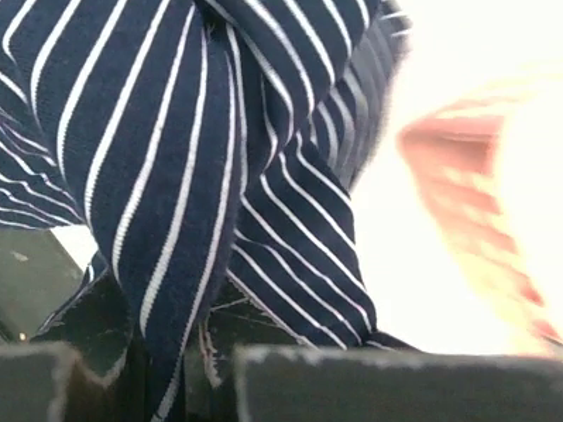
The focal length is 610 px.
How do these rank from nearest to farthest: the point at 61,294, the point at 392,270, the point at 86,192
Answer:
1. the point at 86,192
2. the point at 61,294
3. the point at 392,270

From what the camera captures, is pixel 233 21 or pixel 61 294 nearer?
pixel 233 21

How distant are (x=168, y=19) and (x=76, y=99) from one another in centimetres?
1.9

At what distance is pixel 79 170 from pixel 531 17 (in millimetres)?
228

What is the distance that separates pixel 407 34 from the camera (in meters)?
0.246

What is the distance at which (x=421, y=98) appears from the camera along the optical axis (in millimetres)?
252

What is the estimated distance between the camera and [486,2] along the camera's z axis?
0.254 meters

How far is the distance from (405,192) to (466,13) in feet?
0.246

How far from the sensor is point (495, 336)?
0.268 m

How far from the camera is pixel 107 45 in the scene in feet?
0.291

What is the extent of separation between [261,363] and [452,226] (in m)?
0.219

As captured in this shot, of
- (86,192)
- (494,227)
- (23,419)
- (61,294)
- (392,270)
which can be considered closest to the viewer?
(23,419)

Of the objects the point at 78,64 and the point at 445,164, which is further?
the point at 445,164

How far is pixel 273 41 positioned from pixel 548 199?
204mm

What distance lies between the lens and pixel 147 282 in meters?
0.088

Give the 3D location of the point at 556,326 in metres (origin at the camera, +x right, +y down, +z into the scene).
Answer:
(0.078, 0.033, 0.197)

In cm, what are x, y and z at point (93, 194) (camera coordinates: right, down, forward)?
(-2.8, -0.2, 8.7)

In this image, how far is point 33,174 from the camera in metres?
0.120

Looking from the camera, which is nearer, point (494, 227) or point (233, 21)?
point (233, 21)

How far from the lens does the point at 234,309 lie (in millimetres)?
92

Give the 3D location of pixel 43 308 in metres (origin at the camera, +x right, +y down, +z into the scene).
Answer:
(-0.092, 0.038, 0.228)

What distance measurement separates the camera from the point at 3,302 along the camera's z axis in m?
0.223

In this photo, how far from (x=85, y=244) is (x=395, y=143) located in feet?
0.417
